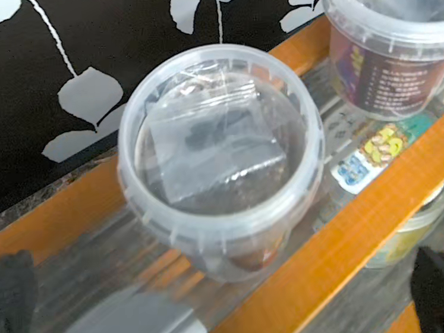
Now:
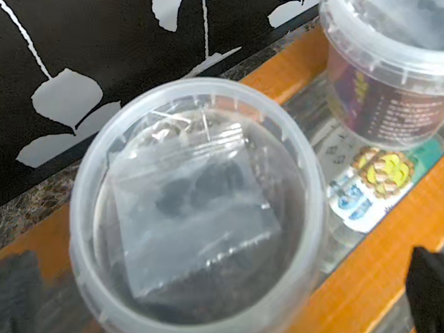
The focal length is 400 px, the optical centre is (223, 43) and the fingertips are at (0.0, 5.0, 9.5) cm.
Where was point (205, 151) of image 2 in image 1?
[223, 101]
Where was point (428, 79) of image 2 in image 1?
[411, 46]
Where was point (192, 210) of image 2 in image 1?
[214, 144]
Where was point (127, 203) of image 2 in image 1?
[162, 139]
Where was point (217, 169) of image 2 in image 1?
[233, 115]
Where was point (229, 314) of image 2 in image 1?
[242, 209]
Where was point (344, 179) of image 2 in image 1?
[344, 150]
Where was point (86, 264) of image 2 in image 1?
[134, 180]
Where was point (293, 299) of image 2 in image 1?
[293, 203]
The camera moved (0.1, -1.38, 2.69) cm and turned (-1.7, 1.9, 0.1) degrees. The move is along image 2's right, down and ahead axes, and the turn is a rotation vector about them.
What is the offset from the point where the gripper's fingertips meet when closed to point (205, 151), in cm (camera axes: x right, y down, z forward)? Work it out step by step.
Match in image 1: (223, 101)
Lens distortion: small
With the camera's turn undone = (223, 101) rotated by (1.7, -1.9, -0.1) degrees = (210, 89)
Disparity in y = 89 - 151 = -62 px
Pixels from centre = 89 - 43 = 46 px
Depth = (focal length * move down - pixels from centre * move ahead) / disparity = (400 * (-1.38) - 46 * 2.69) / (-62) = (-552 - 123.74) / (-62) = -675.74 / (-62) = 10.9 cm
Right of the camera ≈ -0.5 cm
Down from the camera ≈ 2.7 cm
Offset = (right, down, depth) - fingertips = (-0.5, 2.7, 10.9) - (0.0, 5.0, 9.5) = (-0.5, -2.3, 1.4) cm
Between the fingers? no
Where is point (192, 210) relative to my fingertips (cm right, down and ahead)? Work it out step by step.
Match in image 1: (214, 144)
Lens distortion: small
With the camera's turn undone = (214, 144) rotated by (1.7, -1.9, -0.1) degrees = (201, 132)
Disparity in y = 132 - 210 = -78 px
Pixels from centre = 132 - 43 = 89 px
Depth = (focal length * move down - pixels from centre * move ahead) / disparity = (400 * (-1.38) - 89 * 2.69) / (-78) = (-552 - 239.41) / (-78) = -791.41 / (-78) = 10.1 cm
Right of the camera ≈ -0.8 cm
Down from the camera ≈ 3.9 cm
Offset = (right, down, depth) - fingertips = (-0.8, 3.9, 10.1) - (0.0, 5.0, 9.5) = (-0.8, -1.1, 0.6) cm
Between the fingers? maybe
